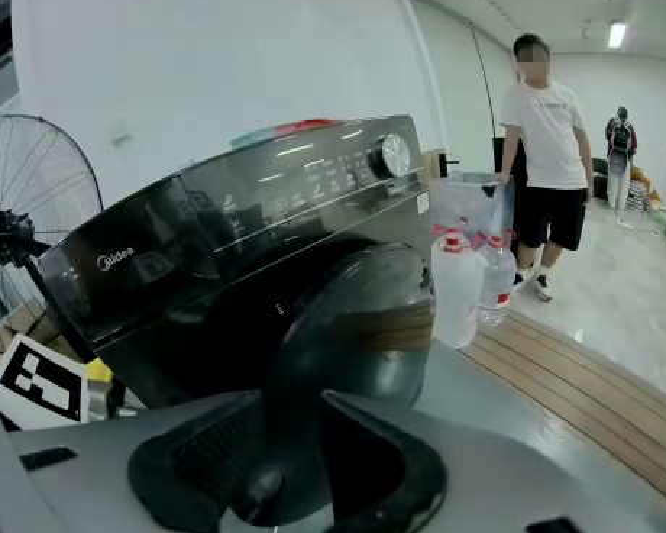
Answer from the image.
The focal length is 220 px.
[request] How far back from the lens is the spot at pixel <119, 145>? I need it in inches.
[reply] Approx. 21.5 in.
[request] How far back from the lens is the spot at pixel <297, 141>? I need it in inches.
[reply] Approx. 9.3 in.
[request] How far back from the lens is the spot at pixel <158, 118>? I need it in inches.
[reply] Approx. 23.9 in.
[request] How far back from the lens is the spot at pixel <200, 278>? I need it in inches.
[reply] Approx. 8.3 in.
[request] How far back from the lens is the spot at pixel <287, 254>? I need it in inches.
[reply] Approx. 10.3 in.
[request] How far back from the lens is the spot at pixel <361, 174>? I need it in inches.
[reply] Approx. 11.7 in.
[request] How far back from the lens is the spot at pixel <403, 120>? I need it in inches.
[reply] Approx. 13.2 in.
